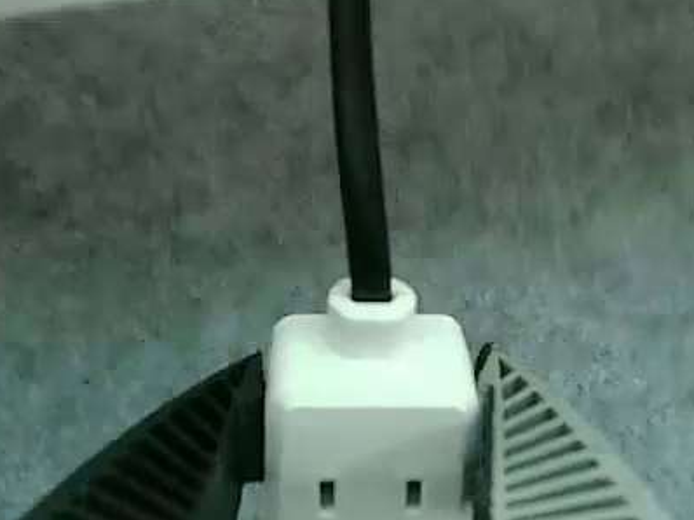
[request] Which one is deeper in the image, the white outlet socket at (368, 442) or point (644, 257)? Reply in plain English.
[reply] From the camera's viewpoint, the farther of point (644, 257) and the white outlet socket at (368, 442) is point (644, 257).
